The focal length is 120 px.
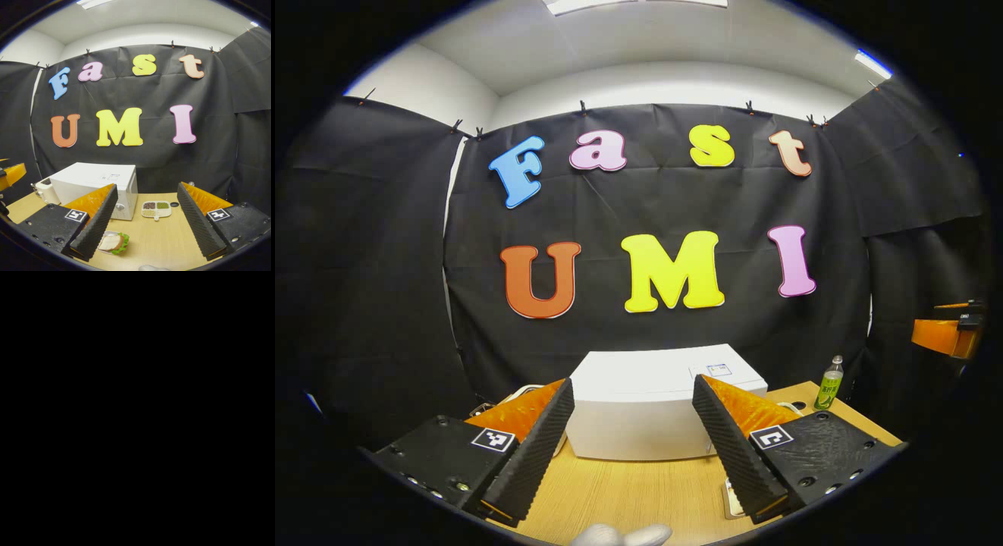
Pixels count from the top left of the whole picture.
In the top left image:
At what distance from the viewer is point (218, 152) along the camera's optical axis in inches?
28.92

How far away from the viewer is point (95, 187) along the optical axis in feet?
1.430

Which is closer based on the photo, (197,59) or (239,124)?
(239,124)

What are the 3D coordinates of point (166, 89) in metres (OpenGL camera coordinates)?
(0.228, 0.384, -0.813)

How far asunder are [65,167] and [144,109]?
2.895ft

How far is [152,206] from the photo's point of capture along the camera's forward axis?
56.8 cm

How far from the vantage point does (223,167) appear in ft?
2.365

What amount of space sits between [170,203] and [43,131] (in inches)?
49.98

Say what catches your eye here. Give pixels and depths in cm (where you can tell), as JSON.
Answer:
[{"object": "small dark disc", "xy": [175, 204], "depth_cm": 55.8}, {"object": "white appliance", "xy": [46, 191]}, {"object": "microwave", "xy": [93, 181], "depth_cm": 48.7}, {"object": "small plate", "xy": [108, 233]}]

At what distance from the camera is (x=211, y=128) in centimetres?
74.7

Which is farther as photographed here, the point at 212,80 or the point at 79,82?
the point at 79,82

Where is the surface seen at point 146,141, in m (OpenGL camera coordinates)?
(0.078, -0.047, -0.847)

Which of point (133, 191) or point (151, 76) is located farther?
point (151, 76)

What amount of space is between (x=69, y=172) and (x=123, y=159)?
1.376 ft

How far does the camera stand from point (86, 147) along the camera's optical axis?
0.894 metres

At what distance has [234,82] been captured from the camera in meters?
0.603

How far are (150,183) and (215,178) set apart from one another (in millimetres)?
531

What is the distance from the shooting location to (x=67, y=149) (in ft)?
2.983
